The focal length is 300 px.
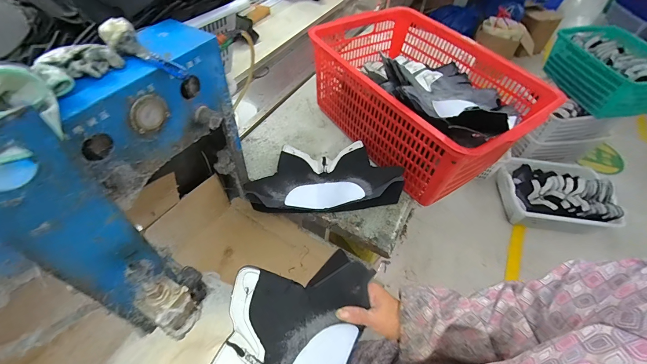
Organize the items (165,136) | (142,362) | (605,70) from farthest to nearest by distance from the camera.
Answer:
(605,70), (142,362), (165,136)

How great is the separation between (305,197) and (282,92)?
0.472m

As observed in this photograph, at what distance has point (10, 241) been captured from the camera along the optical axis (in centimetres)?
17.6

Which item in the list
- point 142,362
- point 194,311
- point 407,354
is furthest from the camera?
point 142,362

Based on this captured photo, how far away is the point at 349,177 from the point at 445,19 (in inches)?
82.89

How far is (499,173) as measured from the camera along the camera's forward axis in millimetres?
1659

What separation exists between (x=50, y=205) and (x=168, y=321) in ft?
0.525

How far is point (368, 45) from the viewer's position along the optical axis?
1.094m

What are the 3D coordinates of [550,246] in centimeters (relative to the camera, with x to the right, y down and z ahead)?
(112.8, 32.0, 148.2)

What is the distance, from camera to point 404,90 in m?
0.624

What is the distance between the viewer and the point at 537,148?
5.559 ft

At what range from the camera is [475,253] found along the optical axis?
4.744 ft

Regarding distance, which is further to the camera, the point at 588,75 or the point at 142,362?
the point at 588,75

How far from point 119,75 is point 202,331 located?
48.7cm

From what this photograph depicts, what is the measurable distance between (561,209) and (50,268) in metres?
1.894

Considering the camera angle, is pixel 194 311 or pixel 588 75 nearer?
pixel 194 311

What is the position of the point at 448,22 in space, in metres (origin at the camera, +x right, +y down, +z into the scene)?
(0.925, -1.179, 2.203)

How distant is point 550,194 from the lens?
157.5cm

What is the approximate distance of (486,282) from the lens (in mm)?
1369

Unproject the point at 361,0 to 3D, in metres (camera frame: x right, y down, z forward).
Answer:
(0.199, -0.964, 1.579)

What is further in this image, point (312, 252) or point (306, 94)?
point (306, 94)

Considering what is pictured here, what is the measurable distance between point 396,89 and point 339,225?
0.335 m

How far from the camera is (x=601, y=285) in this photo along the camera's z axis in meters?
0.277
